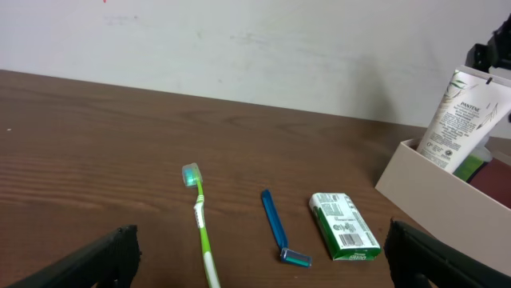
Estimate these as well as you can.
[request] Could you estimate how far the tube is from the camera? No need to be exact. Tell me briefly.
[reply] Looks like 12 inches.
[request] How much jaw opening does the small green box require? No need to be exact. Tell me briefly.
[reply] Probably around 2 inches.
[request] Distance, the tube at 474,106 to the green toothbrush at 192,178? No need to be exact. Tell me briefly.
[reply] Just about 14 inches.
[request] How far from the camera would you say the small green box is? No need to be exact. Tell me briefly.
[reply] About 11 inches.
